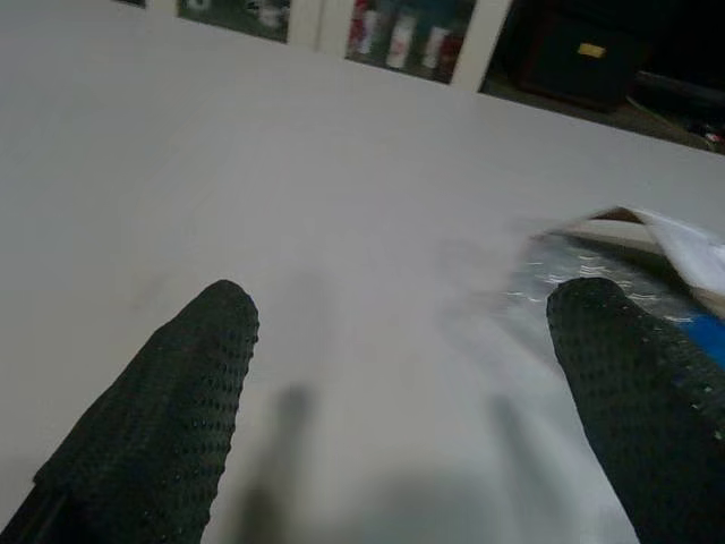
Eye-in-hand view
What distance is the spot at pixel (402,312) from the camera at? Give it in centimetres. about 21.9 cm
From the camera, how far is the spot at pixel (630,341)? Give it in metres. about 0.075 m
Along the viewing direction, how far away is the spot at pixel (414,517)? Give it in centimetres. about 14.4 cm
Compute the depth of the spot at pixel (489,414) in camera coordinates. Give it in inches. about 7.3 in
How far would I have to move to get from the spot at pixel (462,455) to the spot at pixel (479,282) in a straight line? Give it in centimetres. about 10.8 cm
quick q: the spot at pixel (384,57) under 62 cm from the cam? no
